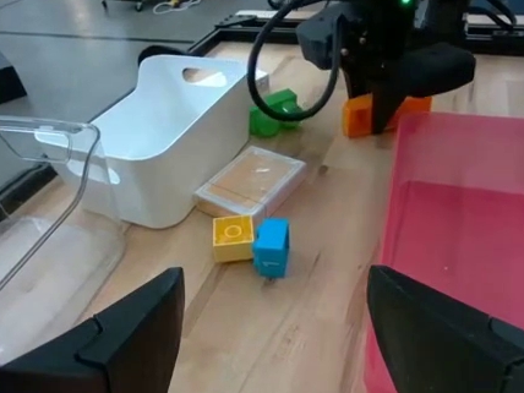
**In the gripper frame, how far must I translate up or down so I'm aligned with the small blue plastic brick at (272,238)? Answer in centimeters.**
down 6.1

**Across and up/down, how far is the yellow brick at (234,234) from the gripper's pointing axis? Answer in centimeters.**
left 1.7 / down 6.8

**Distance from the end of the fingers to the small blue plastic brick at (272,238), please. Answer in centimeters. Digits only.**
18.2

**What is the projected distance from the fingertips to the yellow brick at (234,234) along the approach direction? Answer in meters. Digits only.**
0.195

